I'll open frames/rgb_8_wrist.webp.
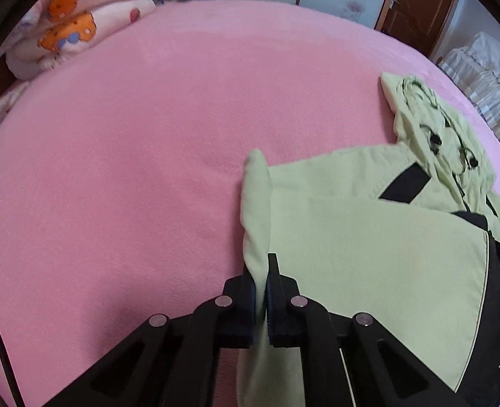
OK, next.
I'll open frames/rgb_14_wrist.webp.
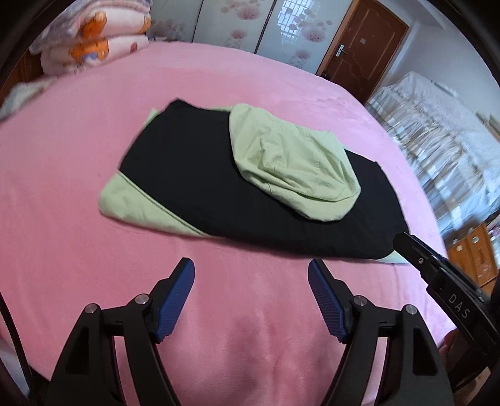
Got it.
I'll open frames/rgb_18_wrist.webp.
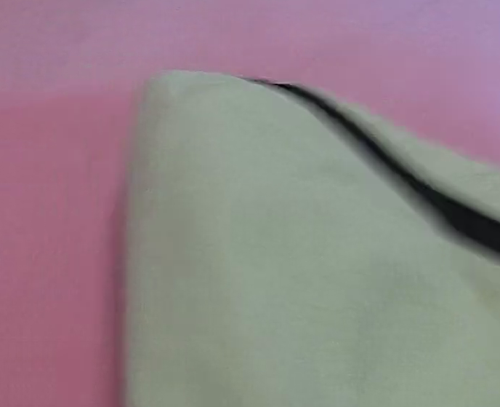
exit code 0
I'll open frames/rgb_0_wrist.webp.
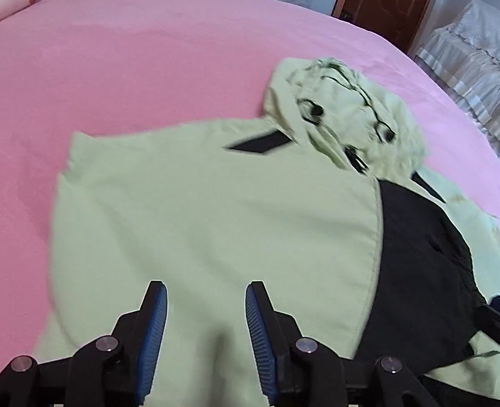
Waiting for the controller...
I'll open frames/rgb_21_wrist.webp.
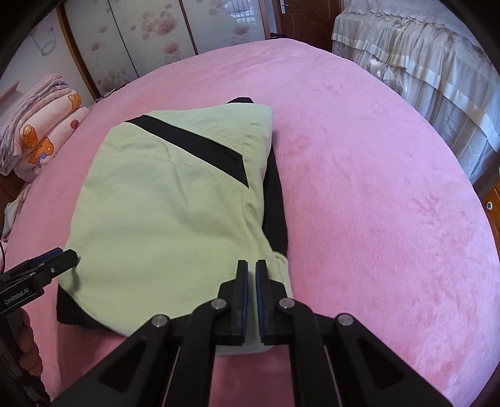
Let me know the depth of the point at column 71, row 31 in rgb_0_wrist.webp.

Around 0.427 meters.

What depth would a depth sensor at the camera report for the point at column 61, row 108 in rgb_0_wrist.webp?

Around 0.267 meters.

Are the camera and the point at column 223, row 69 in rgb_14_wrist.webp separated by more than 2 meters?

No.

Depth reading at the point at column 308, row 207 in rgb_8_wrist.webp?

Around 0.144 meters.

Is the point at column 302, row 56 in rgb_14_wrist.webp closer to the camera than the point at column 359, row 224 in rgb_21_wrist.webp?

No.

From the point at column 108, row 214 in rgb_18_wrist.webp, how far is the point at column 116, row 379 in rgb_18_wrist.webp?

Around 0.127 meters.

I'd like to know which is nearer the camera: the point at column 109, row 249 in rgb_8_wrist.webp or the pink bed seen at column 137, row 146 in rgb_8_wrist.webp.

The point at column 109, row 249 in rgb_8_wrist.webp.

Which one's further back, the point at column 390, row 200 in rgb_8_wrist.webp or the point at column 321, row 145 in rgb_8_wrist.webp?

The point at column 321, row 145 in rgb_8_wrist.webp.

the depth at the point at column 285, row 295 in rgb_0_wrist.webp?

Around 0.172 meters.

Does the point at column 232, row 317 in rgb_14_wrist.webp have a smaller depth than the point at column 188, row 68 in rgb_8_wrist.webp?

Yes.

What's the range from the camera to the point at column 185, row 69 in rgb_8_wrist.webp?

Around 0.236 meters.

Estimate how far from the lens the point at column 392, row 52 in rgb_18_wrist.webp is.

Around 0.518 meters.

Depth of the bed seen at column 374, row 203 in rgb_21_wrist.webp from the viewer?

Around 0.156 meters.

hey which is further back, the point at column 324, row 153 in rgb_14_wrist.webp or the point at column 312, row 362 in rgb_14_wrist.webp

The point at column 324, row 153 in rgb_14_wrist.webp.

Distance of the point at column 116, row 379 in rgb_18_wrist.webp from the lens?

Around 0.228 meters.

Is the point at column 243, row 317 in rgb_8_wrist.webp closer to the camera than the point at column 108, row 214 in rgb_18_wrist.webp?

Yes.

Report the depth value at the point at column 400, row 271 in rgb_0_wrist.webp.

Around 0.211 meters.

